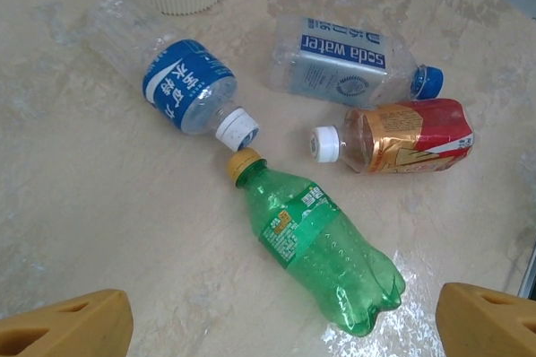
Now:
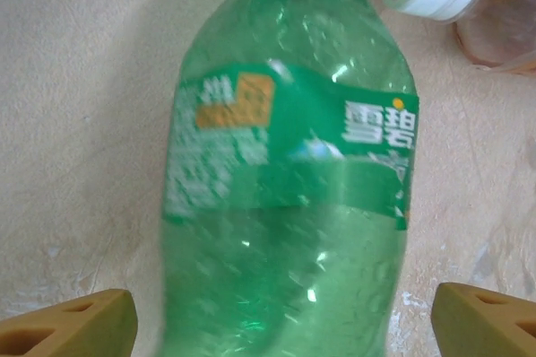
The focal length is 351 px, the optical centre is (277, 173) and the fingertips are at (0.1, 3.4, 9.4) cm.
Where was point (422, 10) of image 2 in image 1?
[325, 160]
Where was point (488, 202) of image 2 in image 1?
[390, 231]
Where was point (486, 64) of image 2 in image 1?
[358, 172]
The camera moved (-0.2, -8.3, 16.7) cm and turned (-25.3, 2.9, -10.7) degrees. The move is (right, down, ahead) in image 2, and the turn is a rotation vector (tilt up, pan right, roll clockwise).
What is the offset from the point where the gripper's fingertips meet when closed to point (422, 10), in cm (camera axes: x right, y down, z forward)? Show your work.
Match in image 1: (325, 160)
Lens distortion: small
Without the rotation = (325, 160) rotated by (25.3, -2.9, 10.7) degrees = (329, 2)
Parallax in x = 329 - 422 = -93 px
Pixels from centre = 329 - 277 = 52 px
Depth = (focal length * move right - pixels from centre * move ahead) / parallax = (351 * (-0.2) - 52 * 16.7) / (-93) = (-70.2 - 868.4) / (-93) = -938.6 / (-93) = 10.1 cm
Right of the camera = (x - centre x) * depth / focal length = (422 - 277) * 10.1 / 351 = 4.2 cm
Down from the camera = (y - centre y) * depth / focal length = (10 - 173) * 10.1 / 351 = -4.7 cm
Offset = (right, down, depth) - fingertips = (4.2, -4.7, 10.1) - (0.1, 3.4, 9.4) = (4.1, -8.1, 0.7) cm
Would the fingertips close on that exact spot? no
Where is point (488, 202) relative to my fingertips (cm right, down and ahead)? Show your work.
Match in image 1: (390, 231)
Lens distortion: small
Without the rotation = (390, 231) rotated by (25.3, -2.9, 10.7) degrees = (374, 93)
Parallax in x = 374 - 488 = -114 px
Pixels from centre = 374 - 277 = 97 px
Depth = (focal length * move right - pixels from centre * move ahead) / parallax = (351 * (-0.2) - 97 * 16.7) / (-114) = (-70.2 - 1619.9) / (-114) = -1690.1 / (-114) = 14.8 cm
Right of the camera = (x - centre x) * depth / focal length = (488 - 277) * 14.8 / 351 = 8.9 cm
Down from the camera = (y - centre y) * depth / focal length = (202 - 173) * 14.8 / 351 = 1.2 cm
Offset = (right, down, depth) - fingertips = (8.9, 1.2, 14.8) - (0.1, 3.4, 9.4) = (8.8, -2.2, 5.4) cm
Would the fingertips close on that exact spot? no
